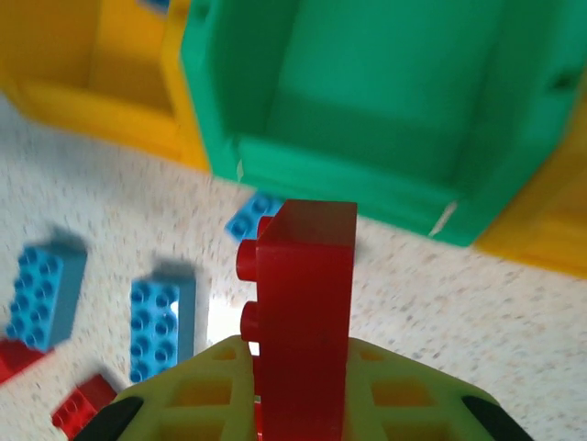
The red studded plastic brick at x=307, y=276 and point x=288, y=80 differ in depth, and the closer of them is the red studded plastic brick at x=307, y=276.
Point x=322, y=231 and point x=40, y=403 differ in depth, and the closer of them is point x=322, y=231.
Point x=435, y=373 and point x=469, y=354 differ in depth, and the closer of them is point x=435, y=373.
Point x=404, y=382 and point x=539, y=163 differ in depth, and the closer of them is point x=404, y=382.
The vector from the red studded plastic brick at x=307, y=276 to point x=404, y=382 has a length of 1.1 in.
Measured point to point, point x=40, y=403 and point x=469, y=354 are 11.4 in apart.
